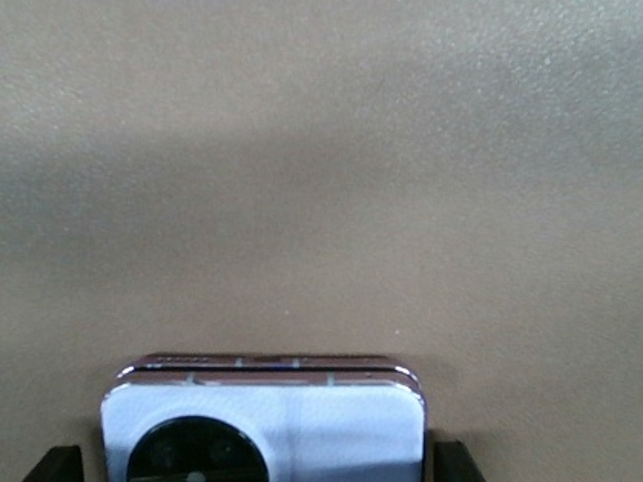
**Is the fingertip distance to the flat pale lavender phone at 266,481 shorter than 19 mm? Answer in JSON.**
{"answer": false}

